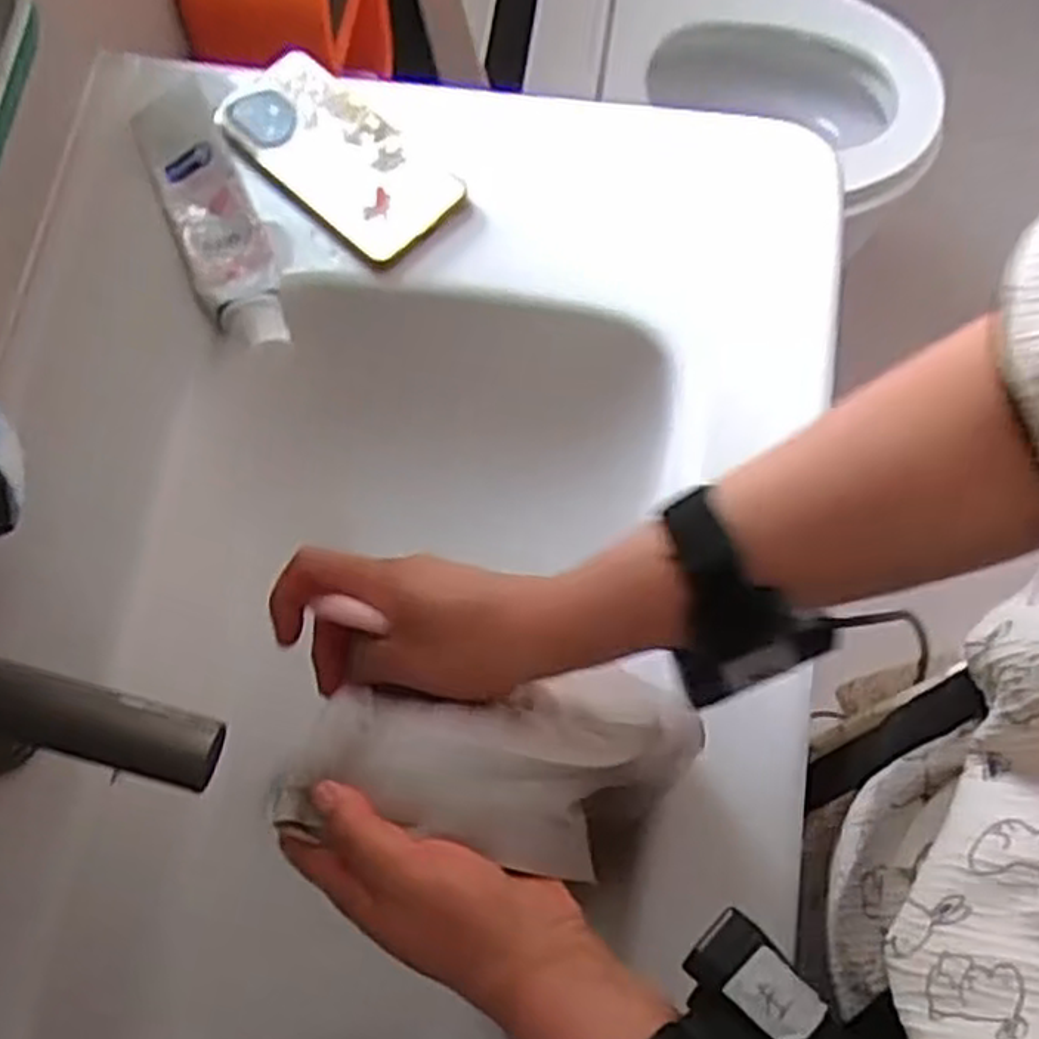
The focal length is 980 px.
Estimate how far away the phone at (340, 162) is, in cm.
60.2
